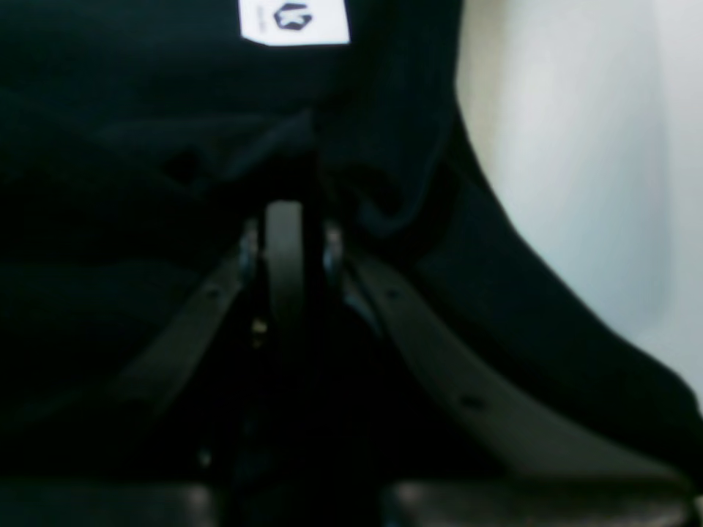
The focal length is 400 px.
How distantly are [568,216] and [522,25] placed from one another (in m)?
0.071

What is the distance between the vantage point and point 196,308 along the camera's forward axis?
74 mm

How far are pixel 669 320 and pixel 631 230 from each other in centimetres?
3.1

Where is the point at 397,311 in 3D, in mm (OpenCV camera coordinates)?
(8, 9, 77)

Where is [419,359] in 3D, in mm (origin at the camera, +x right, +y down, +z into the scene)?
(10, 15, 65)

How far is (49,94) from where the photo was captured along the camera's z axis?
0.448 feet

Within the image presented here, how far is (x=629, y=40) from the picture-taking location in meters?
0.150

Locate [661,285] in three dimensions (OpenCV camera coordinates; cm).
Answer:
(9.8, 0.7, 13.9)

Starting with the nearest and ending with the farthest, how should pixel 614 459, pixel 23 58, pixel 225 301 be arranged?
pixel 614 459 < pixel 225 301 < pixel 23 58

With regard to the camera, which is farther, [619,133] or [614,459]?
[619,133]

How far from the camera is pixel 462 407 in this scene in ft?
0.184

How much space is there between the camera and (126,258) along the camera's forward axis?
4.84 inches

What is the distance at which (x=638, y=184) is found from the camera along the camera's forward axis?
0.143 m

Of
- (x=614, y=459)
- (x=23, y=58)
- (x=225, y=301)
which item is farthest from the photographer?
(x=23, y=58)

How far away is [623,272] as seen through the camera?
13.8 centimetres

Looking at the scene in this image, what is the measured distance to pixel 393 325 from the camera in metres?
0.072

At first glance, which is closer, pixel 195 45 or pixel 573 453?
pixel 573 453

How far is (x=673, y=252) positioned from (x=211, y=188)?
0.494ft

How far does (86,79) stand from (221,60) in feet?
0.167

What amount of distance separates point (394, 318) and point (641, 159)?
0.121m

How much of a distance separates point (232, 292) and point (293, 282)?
0.022 meters

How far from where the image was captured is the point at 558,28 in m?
0.149

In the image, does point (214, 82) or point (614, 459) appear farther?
point (214, 82)
